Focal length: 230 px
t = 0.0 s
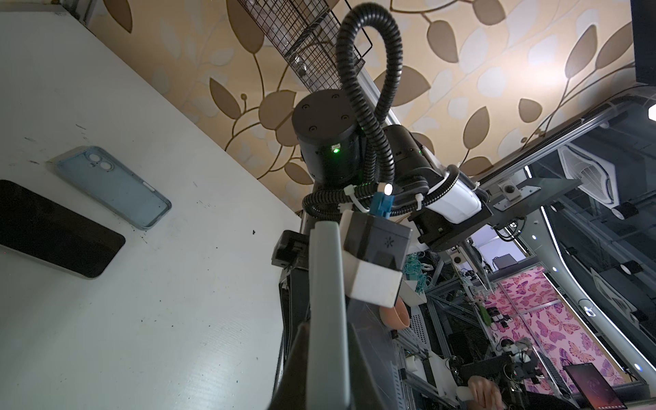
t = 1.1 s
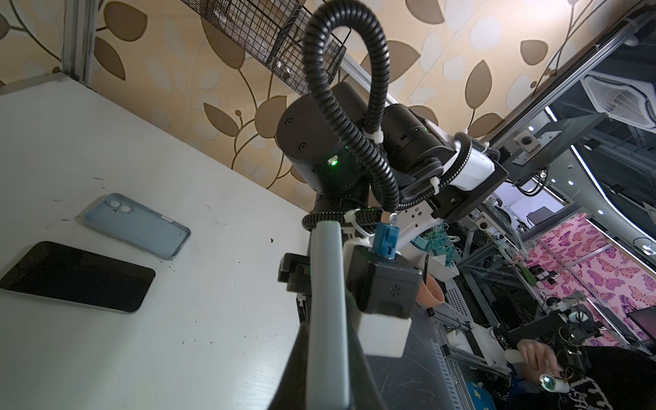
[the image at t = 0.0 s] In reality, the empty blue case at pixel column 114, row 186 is 7.9cm wide.
